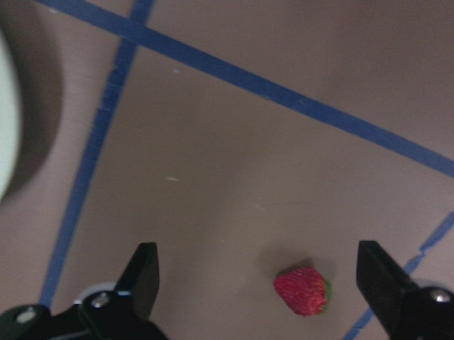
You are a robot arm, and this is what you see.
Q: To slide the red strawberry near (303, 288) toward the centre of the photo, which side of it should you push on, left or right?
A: Right
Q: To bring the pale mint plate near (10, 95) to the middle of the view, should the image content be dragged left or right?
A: Right
